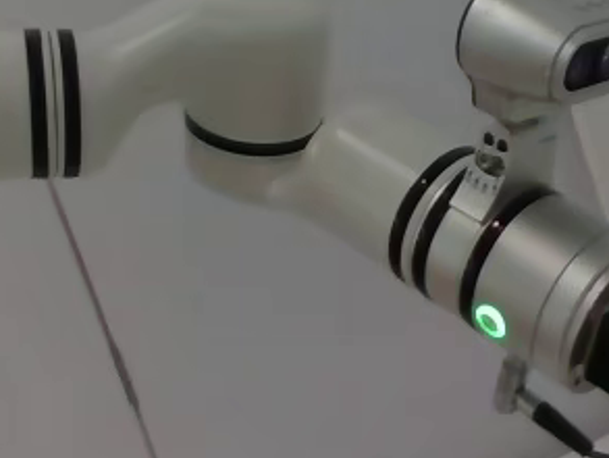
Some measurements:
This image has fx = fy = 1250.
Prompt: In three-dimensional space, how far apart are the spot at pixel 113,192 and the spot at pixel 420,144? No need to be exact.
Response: Around 367 millimeters.

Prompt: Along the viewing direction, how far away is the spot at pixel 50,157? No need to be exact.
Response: Around 545 millimeters.

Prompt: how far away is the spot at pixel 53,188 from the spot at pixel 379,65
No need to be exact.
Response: ~257 millimeters

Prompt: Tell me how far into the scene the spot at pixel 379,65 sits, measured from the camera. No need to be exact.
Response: The depth is 948 millimeters.

